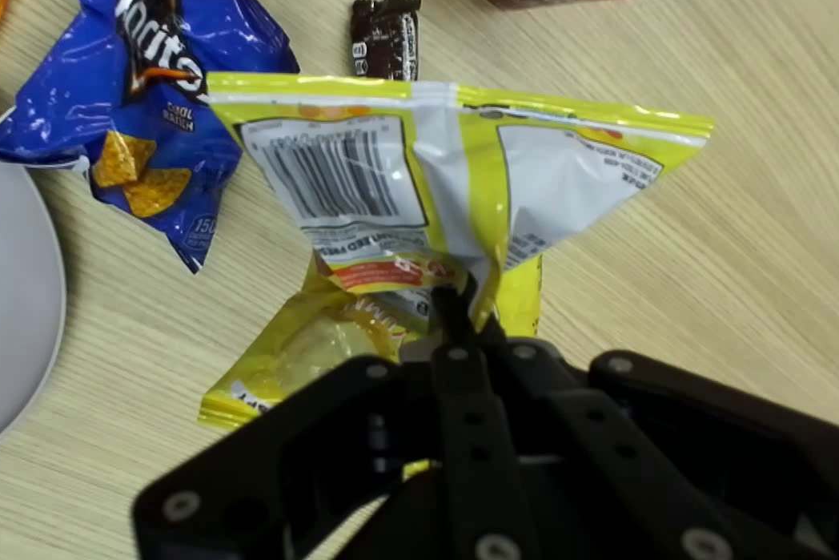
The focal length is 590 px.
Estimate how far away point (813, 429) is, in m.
0.10
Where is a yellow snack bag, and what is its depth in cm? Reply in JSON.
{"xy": [437, 178], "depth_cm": 13.2}
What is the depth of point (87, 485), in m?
0.38
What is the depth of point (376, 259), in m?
0.16
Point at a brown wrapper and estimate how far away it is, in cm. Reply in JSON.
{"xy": [383, 20], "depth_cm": 29.5}
